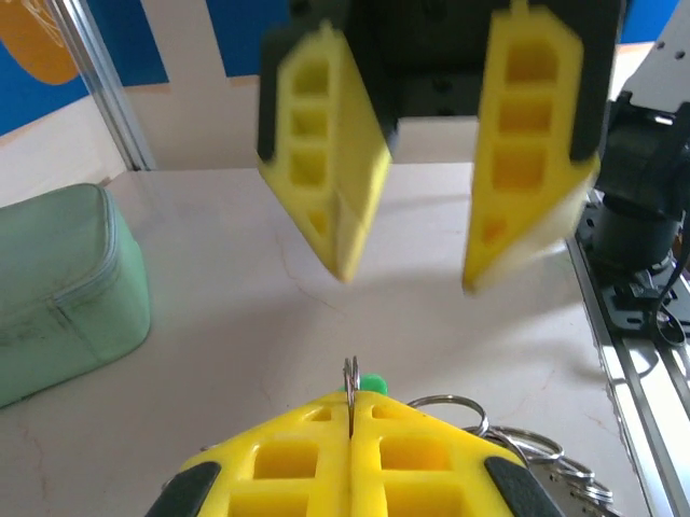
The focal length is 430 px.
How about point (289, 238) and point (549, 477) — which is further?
point (289, 238)

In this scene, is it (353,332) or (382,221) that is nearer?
(353,332)

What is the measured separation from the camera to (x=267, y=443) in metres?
0.072

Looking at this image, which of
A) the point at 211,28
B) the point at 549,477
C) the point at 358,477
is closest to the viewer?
the point at 358,477

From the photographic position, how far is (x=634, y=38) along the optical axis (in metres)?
0.553

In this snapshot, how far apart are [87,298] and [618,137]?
1.466 feet

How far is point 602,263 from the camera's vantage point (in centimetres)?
39.5

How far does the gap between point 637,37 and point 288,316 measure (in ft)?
1.894

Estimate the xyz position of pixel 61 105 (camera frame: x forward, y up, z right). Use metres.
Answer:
(0.688, 0.251, -0.465)

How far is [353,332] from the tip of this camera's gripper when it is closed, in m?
0.291

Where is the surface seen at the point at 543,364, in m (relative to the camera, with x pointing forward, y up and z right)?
(0.328, -0.083, 0.154)

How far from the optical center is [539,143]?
9.2cm

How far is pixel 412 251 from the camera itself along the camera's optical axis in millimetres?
466

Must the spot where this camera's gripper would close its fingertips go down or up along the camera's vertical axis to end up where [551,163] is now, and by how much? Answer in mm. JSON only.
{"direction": "up", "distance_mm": 55}

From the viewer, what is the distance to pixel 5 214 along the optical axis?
0.464m

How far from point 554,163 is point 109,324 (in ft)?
1.271

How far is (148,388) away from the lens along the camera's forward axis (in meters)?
0.361

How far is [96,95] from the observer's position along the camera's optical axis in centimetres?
74.3

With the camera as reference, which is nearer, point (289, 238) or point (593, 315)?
point (593, 315)

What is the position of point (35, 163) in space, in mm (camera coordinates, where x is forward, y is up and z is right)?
(646, 146, -478)

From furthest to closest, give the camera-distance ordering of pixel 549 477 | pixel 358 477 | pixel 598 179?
1. pixel 598 179
2. pixel 549 477
3. pixel 358 477

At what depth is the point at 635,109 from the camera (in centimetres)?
32.0

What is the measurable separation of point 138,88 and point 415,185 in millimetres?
540

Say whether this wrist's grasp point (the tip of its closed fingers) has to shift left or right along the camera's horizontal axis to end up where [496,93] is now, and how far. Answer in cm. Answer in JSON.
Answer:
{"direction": "right", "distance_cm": 3.2}

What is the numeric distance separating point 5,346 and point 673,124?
1.751ft

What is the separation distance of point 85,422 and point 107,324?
0.081 m

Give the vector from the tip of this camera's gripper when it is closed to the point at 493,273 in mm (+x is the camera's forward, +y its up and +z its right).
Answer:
(6, 31, 33)
